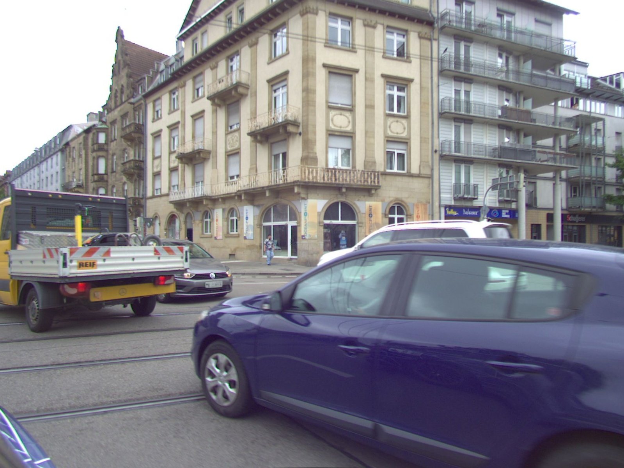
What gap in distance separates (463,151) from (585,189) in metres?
19.2

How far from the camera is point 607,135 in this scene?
37.7 m

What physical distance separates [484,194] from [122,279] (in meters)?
26.0

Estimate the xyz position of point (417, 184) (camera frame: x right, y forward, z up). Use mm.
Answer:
(6777, 24813, 3067)

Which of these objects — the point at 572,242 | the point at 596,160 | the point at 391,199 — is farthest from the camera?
the point at 596,160

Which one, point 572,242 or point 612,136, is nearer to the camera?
point 572,242

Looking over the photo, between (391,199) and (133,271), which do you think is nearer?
(133,271)

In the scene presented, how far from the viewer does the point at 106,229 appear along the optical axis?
802cm

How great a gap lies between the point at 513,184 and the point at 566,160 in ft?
30.3

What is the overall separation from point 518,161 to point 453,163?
528 centimetres

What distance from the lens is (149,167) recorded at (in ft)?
125

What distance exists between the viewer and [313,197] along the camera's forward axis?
73.3 feet

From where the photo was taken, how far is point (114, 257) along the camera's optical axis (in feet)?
19.5

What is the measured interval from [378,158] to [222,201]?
11678 millimetres

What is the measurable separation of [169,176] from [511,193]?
28181mm

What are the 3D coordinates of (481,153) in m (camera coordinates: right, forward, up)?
(11.88, 26.98, 5.45)

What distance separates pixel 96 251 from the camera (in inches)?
228

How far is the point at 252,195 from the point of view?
84.8 ft

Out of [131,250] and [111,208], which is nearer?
[131,250]

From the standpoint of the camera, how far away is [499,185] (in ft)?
79.7

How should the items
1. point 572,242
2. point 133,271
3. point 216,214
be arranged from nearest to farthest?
point 572,242
point 133,271
point 216,214

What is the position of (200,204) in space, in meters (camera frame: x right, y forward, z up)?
(-8.81, 30.96, 2.28)

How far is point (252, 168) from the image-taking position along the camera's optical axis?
26.0m
